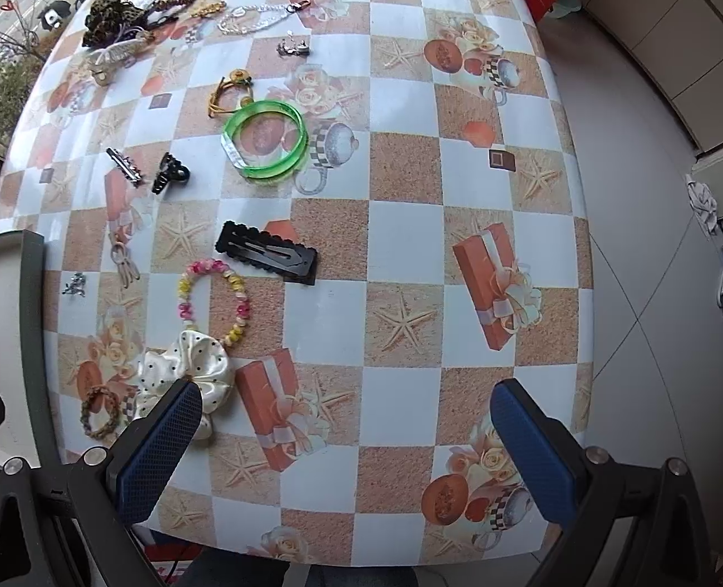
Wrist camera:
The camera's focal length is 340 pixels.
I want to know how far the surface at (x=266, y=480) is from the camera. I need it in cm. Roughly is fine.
25 cm
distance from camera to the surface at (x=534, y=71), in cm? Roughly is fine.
29 cm
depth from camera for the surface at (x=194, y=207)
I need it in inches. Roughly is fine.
11 in
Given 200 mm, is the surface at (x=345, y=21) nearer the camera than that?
No
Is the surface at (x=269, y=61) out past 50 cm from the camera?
No
